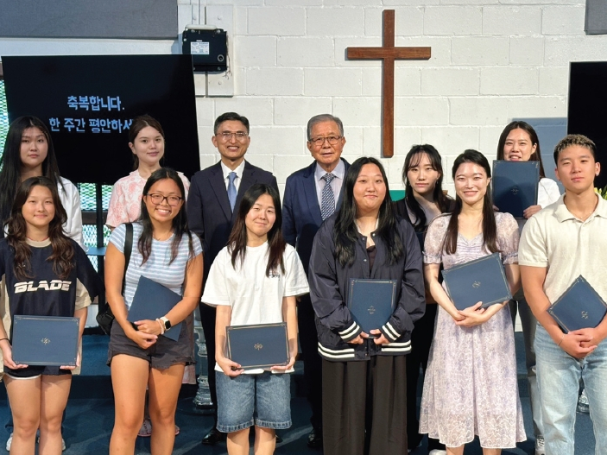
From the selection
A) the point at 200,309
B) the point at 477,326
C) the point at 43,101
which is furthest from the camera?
the point at 43,101

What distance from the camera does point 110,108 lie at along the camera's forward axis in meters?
4.14

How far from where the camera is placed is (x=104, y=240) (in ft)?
16.5

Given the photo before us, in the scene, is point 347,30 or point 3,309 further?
point 347,30

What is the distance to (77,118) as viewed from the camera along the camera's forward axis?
414cm

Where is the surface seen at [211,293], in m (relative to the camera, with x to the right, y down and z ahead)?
(-0.37, 0.27, 2.83)

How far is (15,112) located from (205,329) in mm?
1826

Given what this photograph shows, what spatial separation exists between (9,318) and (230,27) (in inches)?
102

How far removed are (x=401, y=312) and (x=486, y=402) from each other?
1.63 ft

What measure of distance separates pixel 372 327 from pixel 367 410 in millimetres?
386

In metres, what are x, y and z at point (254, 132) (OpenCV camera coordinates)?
(-0.33, -0.65, 4.75)

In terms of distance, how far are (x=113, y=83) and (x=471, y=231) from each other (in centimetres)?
239

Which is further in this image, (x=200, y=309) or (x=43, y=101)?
(x=43, y=101)

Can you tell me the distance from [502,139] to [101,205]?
2479mm

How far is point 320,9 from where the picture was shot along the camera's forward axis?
466 cm

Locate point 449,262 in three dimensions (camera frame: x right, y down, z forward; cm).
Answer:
(59, 14, 283)

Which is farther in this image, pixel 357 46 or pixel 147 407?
pixel 357 46

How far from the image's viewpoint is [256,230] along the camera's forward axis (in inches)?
111

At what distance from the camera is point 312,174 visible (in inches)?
133

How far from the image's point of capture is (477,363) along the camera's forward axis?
9.14 ft

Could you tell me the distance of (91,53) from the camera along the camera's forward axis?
468 centimetres

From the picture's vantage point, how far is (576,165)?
2597mm

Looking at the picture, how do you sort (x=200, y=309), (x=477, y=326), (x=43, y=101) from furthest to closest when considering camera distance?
(x=43, y=101), (x=200, y=309), (x=477, y=326)
